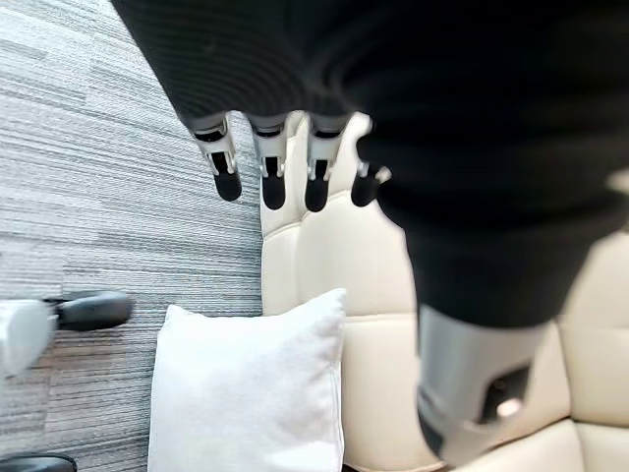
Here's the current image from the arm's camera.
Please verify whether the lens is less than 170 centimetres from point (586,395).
yes
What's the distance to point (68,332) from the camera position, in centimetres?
55.0 centimetres
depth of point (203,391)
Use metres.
0.477 metres
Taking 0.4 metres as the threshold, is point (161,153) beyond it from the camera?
yes
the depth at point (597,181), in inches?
1.9 inches
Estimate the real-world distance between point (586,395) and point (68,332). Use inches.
42.5 inches
